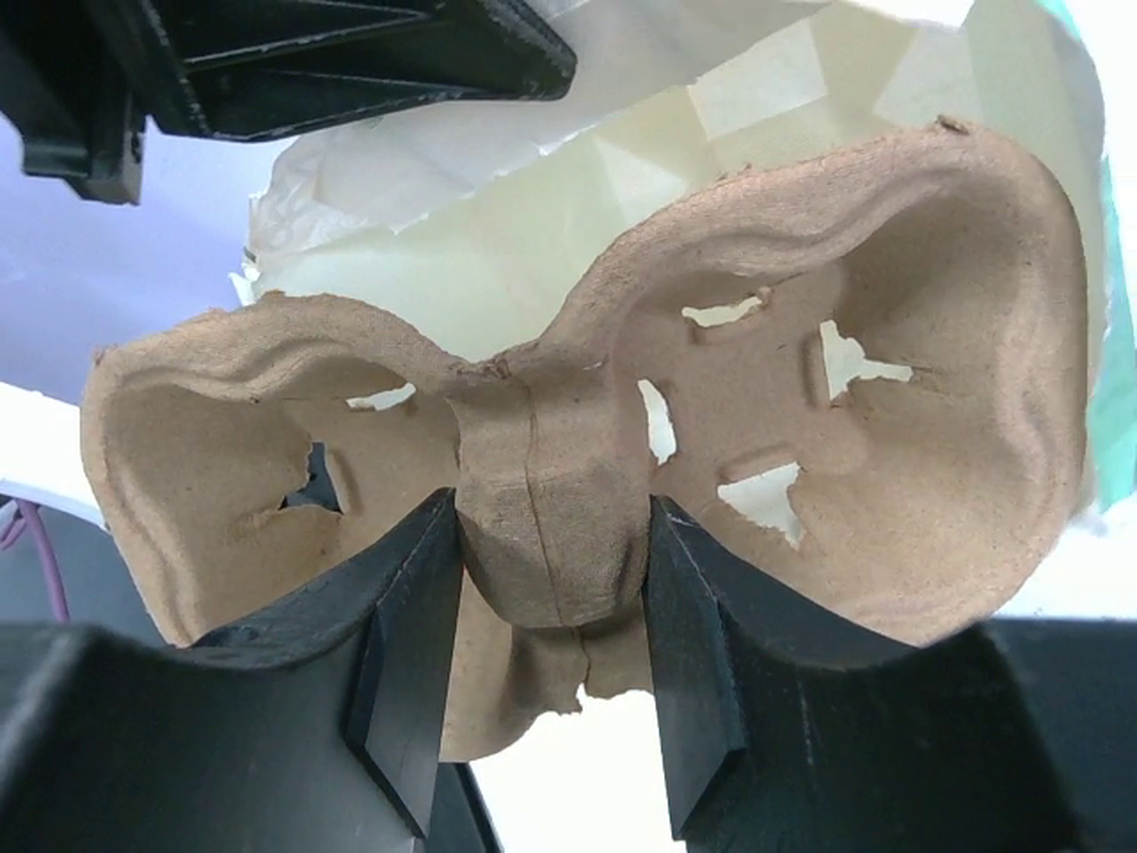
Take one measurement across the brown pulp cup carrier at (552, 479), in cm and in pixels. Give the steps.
Physical size: about 18.7 cm
Edge pixels: (138, 587), (1086, 341)
Apparent size = sqrt((1086 - 138)^2 + (587 - 341)^2) = 979 px
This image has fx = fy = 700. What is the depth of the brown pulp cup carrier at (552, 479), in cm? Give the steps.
Distance from the camera = focal length * physical size / apparent size = 700 * 18.7 / 979 = 13.4 cm
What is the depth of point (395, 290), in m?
0.19
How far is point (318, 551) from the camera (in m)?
0.17
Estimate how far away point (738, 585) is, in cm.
9.4
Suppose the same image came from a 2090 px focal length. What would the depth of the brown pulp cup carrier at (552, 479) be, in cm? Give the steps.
Distance from the camera = focal length * physical size / apparent size = 2090 * 18.7 / 979 = 39.9 cm
